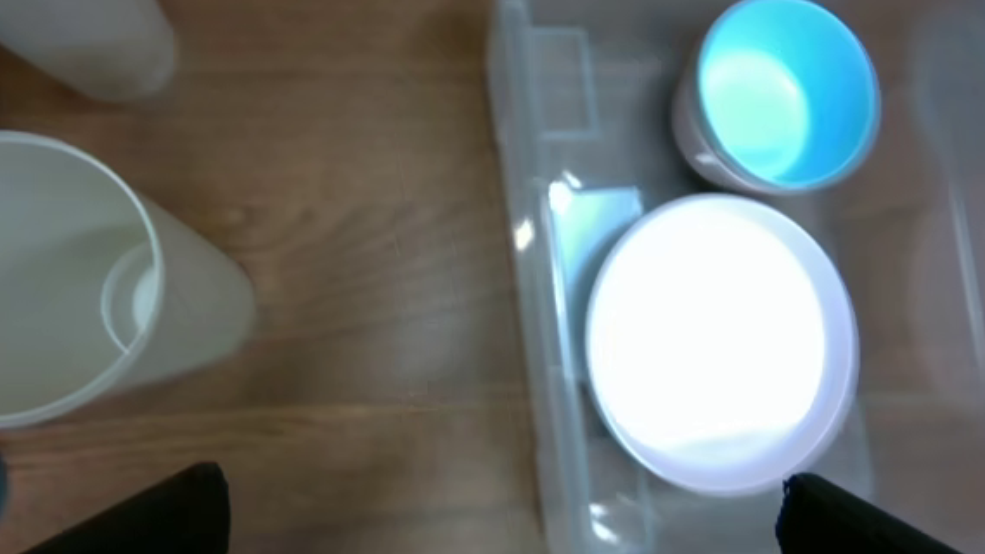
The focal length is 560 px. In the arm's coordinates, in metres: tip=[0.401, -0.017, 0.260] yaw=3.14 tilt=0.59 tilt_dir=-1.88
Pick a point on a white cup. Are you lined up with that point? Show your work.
White cup: at (56, 274)
Spot straight below the gripper: (423, 388)
Gap right in the picture ≈ -0.171 m
Gap up in the picture ≈ 0.057 m
Picture right, in the arm's axes = (cos(yaw), sin(yaw)) = (cos(3.14), sin(3.14)) = (-1.000, 0.002)
Picture up, in the arm's axes = (-sin(yaw), cos(yaw)) = (-0.002, -1.000)
Move = gap right * picture right + gap up * picture up = -0.171 * (-1.000, 0.002) + 0.057 * (-0.002, -1.000) = (0.171, -0.057) m
New position = tip + move = (0.401, -0.017) + (0.171, -0.057) = (0.572, -0.074) m
Distance to move = sqrt(0.171^2 + (-0.057)^2) = 0.180 m
Lined up (within 0.02 m)? 0.180 >= 0.02, so no
